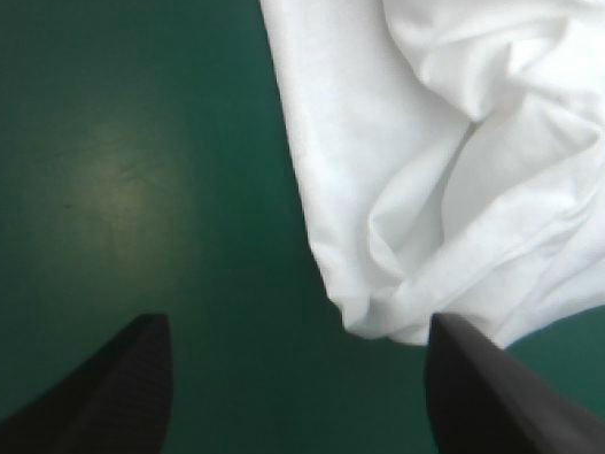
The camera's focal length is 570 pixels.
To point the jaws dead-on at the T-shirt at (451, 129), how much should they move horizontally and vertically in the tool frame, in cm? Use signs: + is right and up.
[4.9, 2.9]
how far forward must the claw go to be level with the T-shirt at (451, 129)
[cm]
8.0
